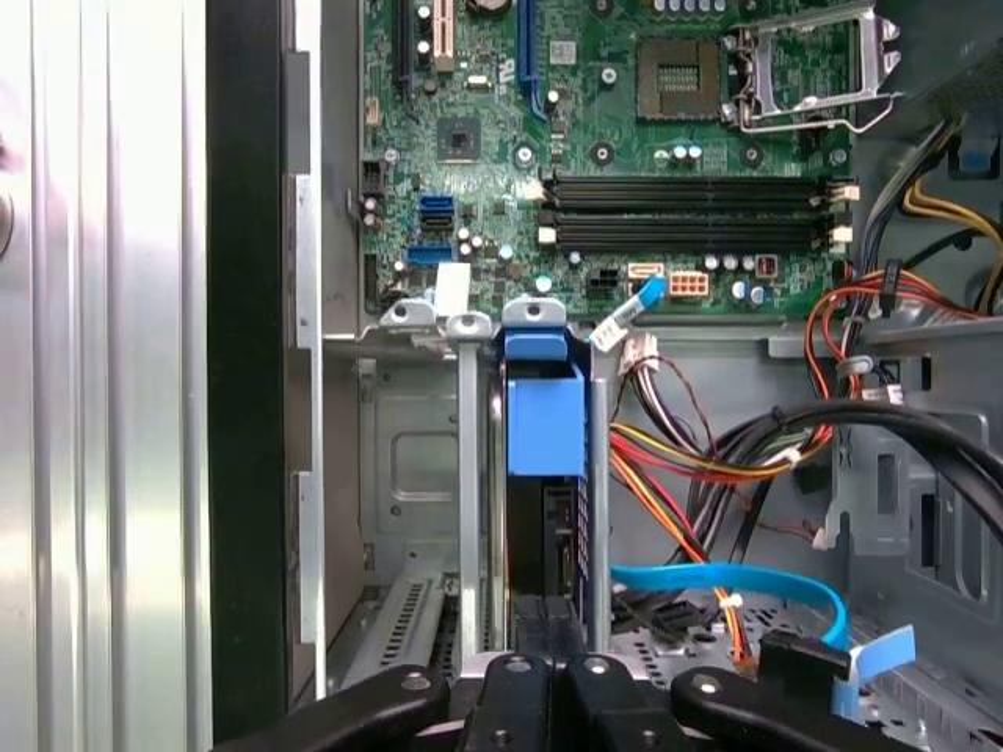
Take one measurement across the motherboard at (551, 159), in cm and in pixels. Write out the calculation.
Actual size ≈ 24.6 cm
Opposite edges: (364, 159), (851, 159)
Apparent size = 851 - 364 = 487 px
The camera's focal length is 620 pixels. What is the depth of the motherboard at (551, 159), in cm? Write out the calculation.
Distance from the camera = focal length × actual size / apparent size = 620 × 24.6 / 487 = 31.3 cm
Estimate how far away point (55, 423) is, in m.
0.325
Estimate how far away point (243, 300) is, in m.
0.153
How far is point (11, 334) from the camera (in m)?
0.323
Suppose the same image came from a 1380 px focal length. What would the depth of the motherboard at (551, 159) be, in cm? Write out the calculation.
Distance from the camera = focal length × actual size / apparent size = 1380 × 24.6 / 487 = 69.7 cm
